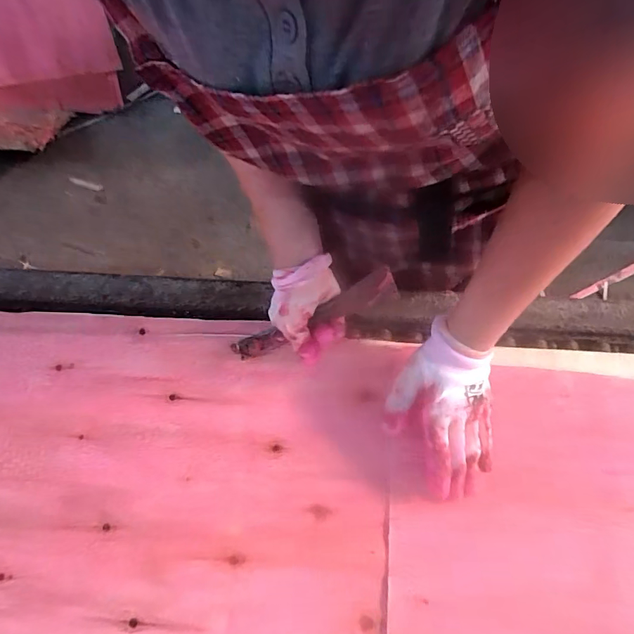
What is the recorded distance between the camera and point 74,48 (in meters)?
1.59

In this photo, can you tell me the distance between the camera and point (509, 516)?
0.47 metres

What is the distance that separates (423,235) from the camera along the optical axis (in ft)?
1.49

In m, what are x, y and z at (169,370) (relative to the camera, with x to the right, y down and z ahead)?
(-0.177, 0.064, 0.529)

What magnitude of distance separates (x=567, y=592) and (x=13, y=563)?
564 mm

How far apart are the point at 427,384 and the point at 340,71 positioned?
313mm

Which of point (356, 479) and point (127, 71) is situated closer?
point (356, 479)

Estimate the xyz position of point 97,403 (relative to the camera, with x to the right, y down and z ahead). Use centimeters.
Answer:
(-25.5, 10.1, 51.4)

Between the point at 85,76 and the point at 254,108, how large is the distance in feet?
5.82

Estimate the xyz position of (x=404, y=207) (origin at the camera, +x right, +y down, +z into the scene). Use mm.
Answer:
(86, -107, 434)

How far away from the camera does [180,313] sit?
60.2 cm

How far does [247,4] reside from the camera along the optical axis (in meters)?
0.20

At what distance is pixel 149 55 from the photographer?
0.26 meters

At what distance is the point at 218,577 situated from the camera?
448 mm

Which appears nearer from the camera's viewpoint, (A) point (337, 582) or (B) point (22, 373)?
(A) point (337, 582)

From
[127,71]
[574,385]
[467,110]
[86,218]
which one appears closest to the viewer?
[467,110]

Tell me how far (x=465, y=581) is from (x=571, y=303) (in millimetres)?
377

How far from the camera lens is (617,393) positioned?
50.6cm

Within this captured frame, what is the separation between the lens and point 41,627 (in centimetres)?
43.0

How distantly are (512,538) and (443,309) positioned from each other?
0.28 m

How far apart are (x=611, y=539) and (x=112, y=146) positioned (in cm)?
179.2

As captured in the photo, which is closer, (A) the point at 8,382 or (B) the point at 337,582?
(B) the point at 337,582

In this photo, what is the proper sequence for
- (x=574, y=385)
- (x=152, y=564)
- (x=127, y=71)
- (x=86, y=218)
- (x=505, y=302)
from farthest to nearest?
(x=127, y=71) > (x=86, y=218) > (x=574, y=385) > (x=152, y=564) > (x=505, y=302)
